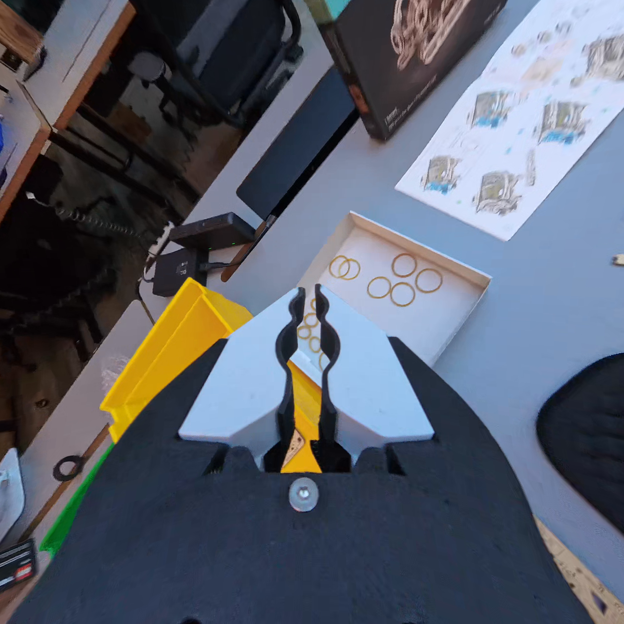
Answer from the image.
depth at the bin at (175, 340)	34.2 cm.
depth at the open booklet at (512, 135)	27.8 cm.
depth at the table at (541, 303)	24.5 cm.
depth at the point at (414, 265)	29.9 cm.
depth at the shallow tray at (473, 274)	25.4 cm.
